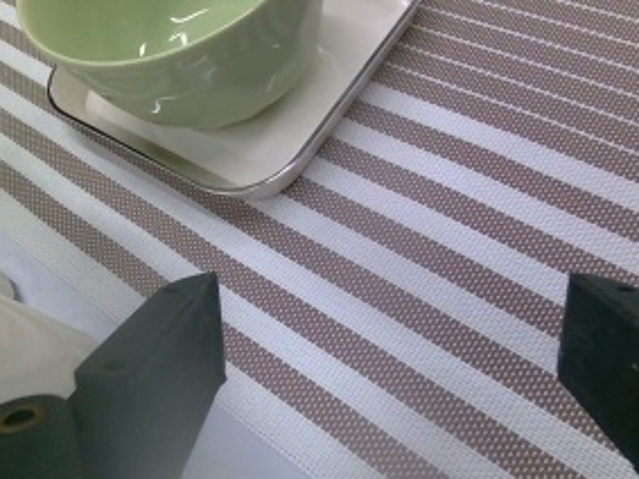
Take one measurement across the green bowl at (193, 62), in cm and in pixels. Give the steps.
Actual size ≈ 9.2 cm
Edge pixels: (57, 64), (308, 64)
Size in the image = 308 - 57 = 251 px
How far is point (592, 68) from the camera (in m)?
0.20
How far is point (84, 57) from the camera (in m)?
0.20
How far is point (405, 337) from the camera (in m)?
0.17
